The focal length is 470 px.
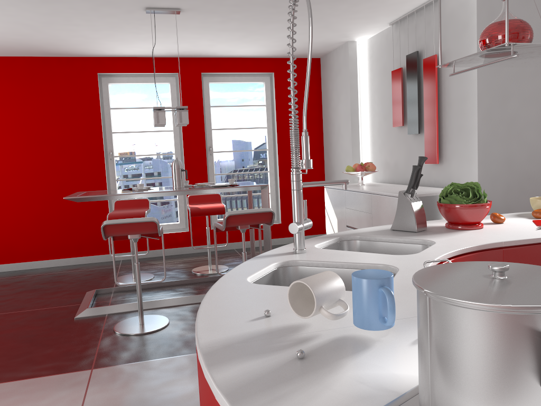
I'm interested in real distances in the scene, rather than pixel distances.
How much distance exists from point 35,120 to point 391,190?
4346 mm

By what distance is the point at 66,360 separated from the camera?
119 inches

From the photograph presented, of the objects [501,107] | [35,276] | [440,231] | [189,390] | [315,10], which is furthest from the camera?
[35,276]

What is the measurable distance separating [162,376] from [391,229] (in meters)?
1.59

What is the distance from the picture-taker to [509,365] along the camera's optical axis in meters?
0.46

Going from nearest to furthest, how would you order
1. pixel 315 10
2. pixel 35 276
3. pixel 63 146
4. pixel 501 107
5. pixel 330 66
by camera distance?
pixel 501 107, pixel 315 10, pixel 35 276, pixel 63 146, pixel 330 66

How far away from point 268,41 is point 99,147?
2506 mm

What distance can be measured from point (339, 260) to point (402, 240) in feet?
1.53

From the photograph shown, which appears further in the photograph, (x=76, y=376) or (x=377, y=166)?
(x=377, y=166)

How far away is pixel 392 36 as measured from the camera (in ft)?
16.8

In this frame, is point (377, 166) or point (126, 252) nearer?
point (377, 166)

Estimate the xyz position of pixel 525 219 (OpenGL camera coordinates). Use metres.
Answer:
(1.22, -0.08, -2.24)

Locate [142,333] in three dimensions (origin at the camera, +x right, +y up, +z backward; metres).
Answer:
(-0.93, -0.95, -3.42)

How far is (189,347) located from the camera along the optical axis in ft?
10.3

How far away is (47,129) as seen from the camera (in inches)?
228

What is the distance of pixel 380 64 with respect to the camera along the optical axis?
5395 mm

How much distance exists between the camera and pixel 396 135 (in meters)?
5.17

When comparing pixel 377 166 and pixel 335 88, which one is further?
pixel 335 88

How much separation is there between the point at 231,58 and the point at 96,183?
2413 mm

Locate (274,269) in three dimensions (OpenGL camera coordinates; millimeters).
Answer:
(15, -224, -1585)

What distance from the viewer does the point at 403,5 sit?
14.4 feet

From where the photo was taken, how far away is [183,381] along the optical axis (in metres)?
2.65

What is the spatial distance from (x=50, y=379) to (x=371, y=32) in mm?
4650
